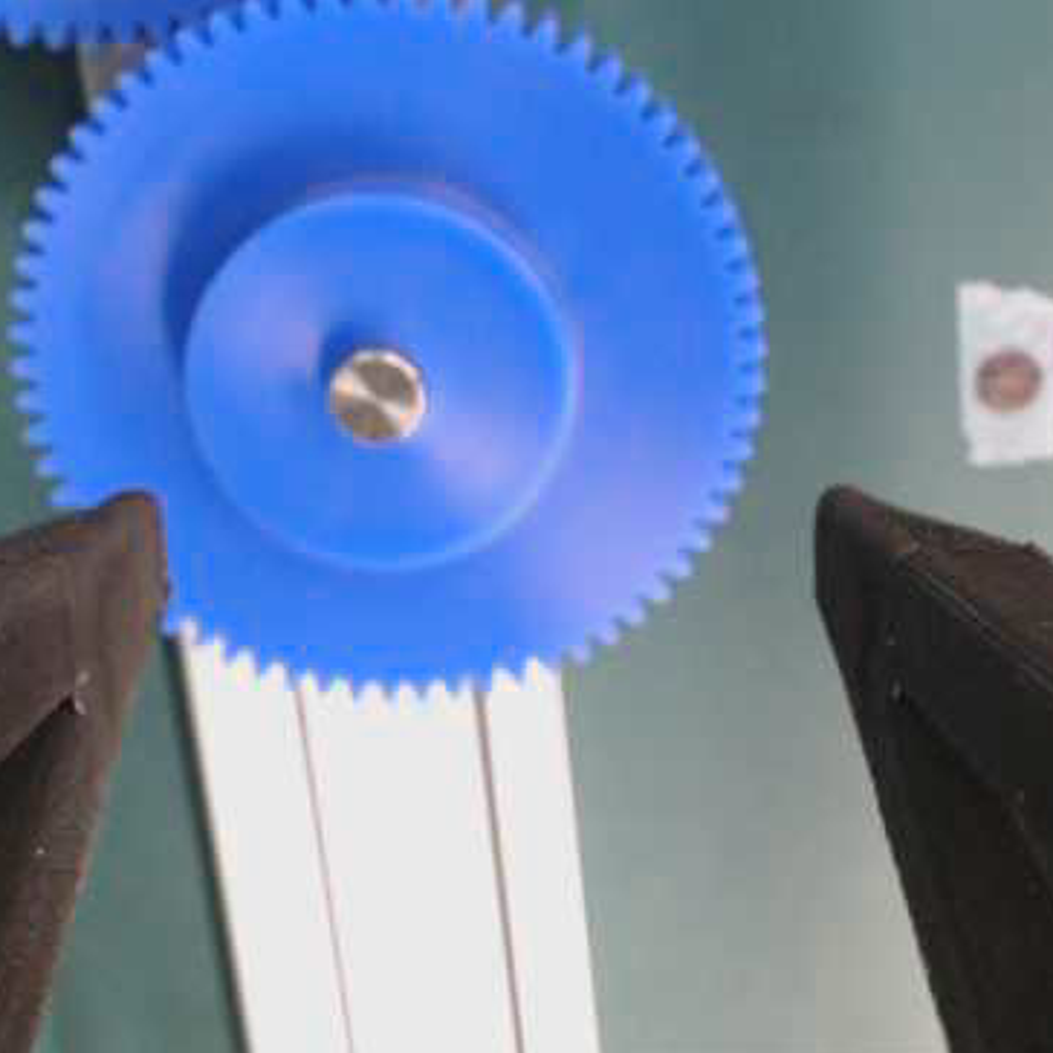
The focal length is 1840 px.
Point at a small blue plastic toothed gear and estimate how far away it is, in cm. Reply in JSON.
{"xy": [400, 183], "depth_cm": 23.3}
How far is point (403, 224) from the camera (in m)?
0.231
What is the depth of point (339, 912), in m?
0.341
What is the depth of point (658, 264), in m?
0.240
